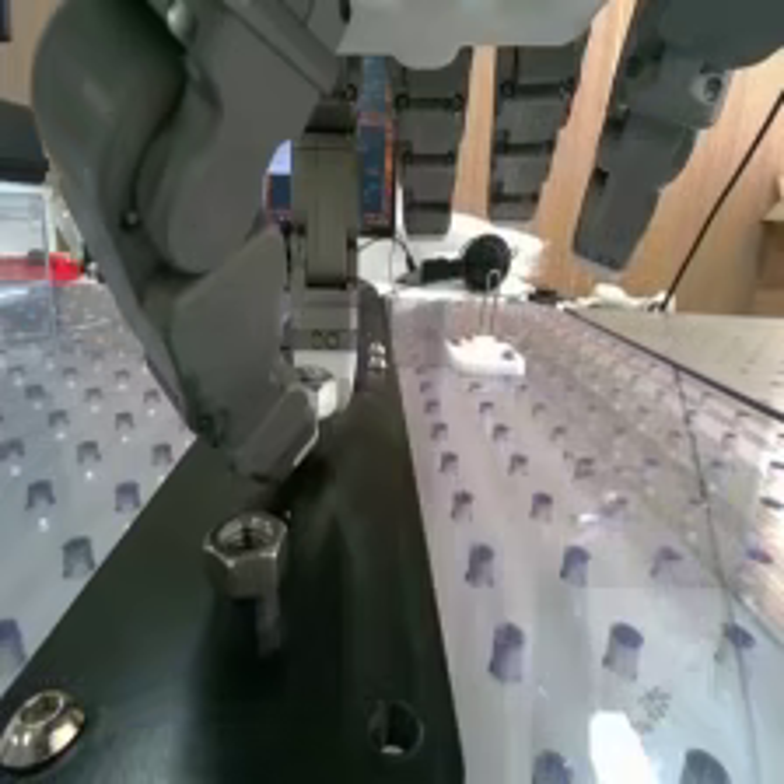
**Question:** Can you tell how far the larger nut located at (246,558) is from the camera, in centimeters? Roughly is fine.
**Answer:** 8

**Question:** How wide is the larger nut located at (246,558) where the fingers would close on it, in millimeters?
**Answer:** 13

